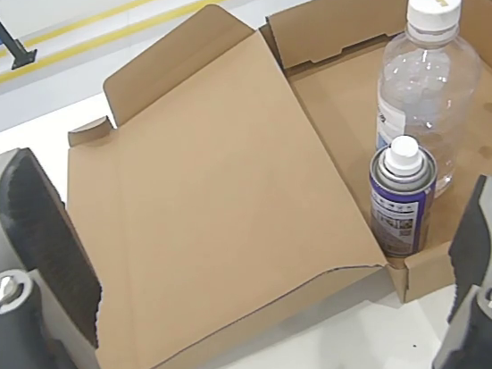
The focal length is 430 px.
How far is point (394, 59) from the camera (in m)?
0.284
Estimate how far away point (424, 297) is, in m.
0.323
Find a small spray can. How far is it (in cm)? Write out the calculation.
Pixel: (404, 174)
Edges: (371, 196), (433, 196)
Size in the image = 433 - 371 = 62 px
Actual size ≈ 4.0 cm
Distance from the camera = focal length * actual size / size in the image = 430 * 4.0 / 62 = 27.7 cm
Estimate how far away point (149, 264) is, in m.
0.377
